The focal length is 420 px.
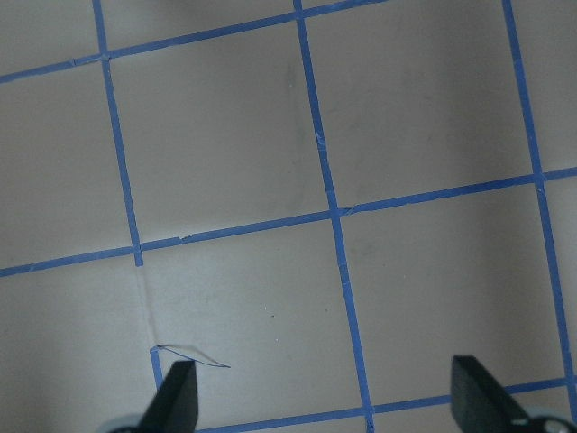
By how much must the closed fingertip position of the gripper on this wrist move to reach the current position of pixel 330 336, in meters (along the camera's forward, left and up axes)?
(0.344, -0.036, -0.086)

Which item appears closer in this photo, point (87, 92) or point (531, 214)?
point (531, 214)

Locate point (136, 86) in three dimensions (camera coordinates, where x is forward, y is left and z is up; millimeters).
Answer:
(512, 188, 159)

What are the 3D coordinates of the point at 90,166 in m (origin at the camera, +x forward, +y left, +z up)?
(0.518, 0.247, 0.062)

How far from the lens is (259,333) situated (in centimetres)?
51.0

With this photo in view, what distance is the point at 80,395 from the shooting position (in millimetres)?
527

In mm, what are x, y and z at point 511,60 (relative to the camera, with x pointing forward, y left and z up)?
(482, -255, 180)

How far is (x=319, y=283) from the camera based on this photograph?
0.503m

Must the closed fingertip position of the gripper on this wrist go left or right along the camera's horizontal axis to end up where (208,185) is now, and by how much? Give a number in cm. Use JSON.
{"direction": "left", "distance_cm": 11.1}

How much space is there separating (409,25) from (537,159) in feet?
0.703

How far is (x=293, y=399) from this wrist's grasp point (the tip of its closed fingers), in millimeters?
385

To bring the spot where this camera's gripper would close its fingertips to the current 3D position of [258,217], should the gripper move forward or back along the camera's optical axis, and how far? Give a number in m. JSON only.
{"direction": "forward", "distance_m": 0.346}

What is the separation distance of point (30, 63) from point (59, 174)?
0.143 meters

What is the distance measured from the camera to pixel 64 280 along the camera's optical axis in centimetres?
52.4

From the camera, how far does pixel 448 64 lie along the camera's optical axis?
0.487 meters

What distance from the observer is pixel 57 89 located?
51.9 cm

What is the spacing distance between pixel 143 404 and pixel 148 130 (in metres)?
0.340

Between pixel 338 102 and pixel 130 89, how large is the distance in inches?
10.00

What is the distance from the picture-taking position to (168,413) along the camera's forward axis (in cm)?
11.3

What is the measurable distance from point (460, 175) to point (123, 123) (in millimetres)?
410

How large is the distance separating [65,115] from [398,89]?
1.334 feet

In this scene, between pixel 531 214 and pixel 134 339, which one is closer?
pixel 531 214

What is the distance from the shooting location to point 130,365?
20.54 inches

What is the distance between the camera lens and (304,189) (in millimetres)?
502
